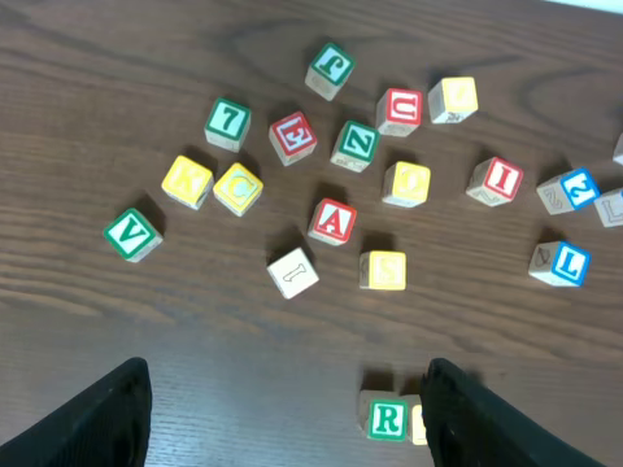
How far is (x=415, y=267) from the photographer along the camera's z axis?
1.246ft

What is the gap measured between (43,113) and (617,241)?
1.749ft

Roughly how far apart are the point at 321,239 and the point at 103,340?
0.644ft

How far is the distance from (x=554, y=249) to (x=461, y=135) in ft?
0.42

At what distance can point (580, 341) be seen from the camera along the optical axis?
39.8 cm

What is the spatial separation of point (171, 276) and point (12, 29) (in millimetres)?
257

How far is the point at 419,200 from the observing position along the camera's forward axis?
1.168ft

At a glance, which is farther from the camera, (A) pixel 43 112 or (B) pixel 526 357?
(B) pixel 526 357

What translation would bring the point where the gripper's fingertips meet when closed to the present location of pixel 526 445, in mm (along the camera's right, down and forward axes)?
(38, -4, -34)

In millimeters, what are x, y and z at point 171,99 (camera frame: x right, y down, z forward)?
(-123, -118, 361)

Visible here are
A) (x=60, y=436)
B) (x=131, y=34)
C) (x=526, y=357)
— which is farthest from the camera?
(x=526, y=357)

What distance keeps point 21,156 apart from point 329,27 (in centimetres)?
29.4

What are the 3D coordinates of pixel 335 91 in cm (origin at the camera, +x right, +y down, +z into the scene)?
(2.0, -12.3, 36.8)

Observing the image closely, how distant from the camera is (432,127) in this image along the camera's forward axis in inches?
15.67

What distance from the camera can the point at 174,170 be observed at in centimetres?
32.4

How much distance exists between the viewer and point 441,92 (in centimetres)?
37.4

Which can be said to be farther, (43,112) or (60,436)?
(43,112)

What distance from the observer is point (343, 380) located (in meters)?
0.36

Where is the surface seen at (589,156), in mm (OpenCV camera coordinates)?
(267, -75, 422)

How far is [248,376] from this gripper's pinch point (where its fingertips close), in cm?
26.8

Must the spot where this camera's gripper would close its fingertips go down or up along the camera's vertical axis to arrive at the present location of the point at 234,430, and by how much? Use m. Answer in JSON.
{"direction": "down", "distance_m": 0.126}

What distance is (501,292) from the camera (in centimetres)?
39.0

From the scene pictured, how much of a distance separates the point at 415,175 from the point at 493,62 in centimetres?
15.9

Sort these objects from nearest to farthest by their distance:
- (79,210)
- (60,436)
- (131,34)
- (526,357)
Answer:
(60,436)
(79,210)
(131,34)
(526,357)

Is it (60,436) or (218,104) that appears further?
(218,104)

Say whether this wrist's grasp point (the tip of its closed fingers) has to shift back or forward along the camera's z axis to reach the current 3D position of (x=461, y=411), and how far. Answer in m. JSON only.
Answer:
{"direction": "back", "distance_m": 0.018}

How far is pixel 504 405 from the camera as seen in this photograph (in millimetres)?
74
